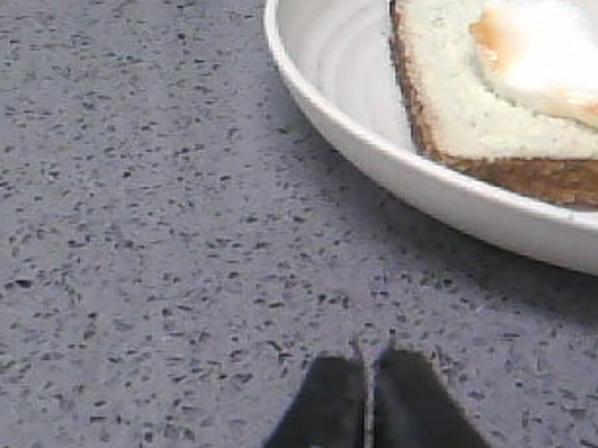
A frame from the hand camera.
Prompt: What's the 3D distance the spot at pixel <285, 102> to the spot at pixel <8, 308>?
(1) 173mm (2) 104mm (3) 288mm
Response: 2

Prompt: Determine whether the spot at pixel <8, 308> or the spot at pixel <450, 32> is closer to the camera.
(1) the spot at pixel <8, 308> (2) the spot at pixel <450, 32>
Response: 1

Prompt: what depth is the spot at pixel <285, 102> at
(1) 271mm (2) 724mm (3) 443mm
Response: 1

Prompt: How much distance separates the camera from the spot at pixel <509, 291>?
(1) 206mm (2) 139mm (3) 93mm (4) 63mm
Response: 1

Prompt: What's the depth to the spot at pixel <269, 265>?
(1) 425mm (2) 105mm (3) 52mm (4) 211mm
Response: 4

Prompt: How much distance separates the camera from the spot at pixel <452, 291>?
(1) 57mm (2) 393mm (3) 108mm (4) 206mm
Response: 4

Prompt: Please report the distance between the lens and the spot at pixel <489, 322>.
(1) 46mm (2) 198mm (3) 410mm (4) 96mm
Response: 2

